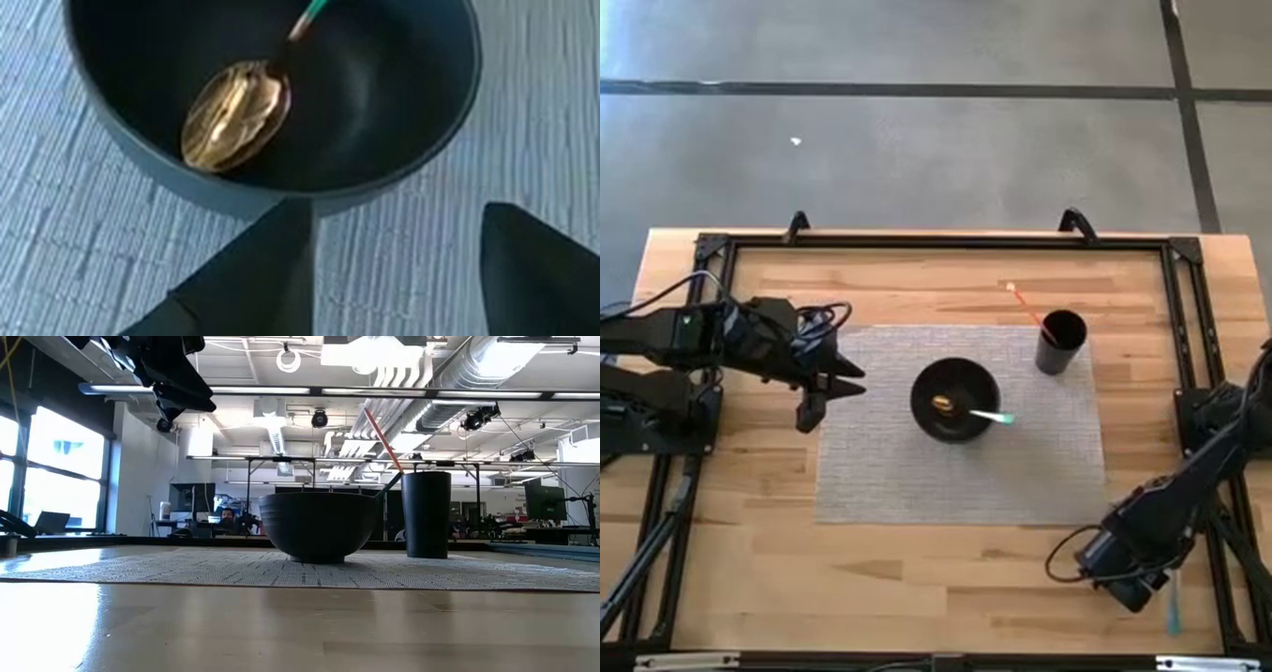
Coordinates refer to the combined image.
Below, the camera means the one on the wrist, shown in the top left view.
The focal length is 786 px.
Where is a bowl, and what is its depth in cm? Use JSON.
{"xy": [276, 28], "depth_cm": 35.5}
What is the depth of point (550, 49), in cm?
41.8
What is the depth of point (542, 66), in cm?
41.0
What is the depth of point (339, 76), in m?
0.350
